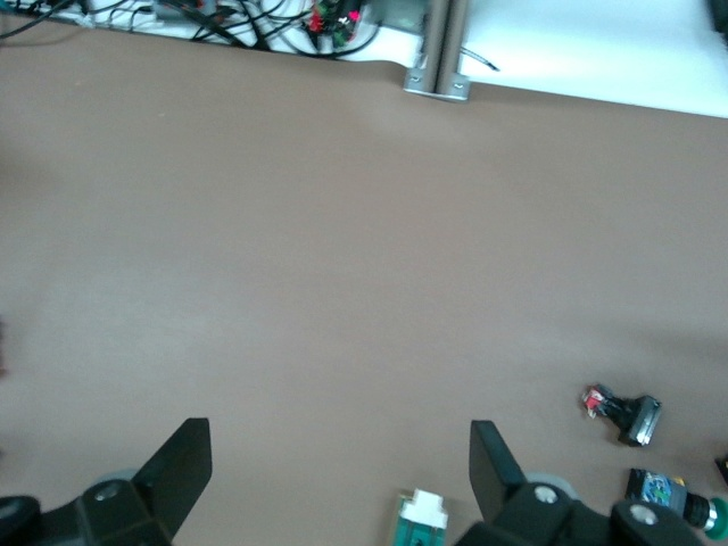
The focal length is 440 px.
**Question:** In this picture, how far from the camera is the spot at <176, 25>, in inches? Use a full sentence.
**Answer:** The camera is separated from the spot at <176, 25> by 24.8in.

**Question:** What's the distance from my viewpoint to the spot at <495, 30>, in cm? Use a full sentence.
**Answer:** From the viewpoint of this photo, the spot at <495, 30> is 63.2cm away.

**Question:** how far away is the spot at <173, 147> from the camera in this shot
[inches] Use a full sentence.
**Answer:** The spot at <173, 147> sits 22.6in from the camera.

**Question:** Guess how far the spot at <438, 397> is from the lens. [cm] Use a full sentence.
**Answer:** From where the picture was taken, the spot at <438, 397> is about 47.7cm away.

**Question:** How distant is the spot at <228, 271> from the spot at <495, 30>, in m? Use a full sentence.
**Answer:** The estimated distance from the spot at <228, 271> to the spot at <495, 30> is 0.507m.

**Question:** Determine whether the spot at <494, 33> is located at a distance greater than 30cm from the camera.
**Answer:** Yes.

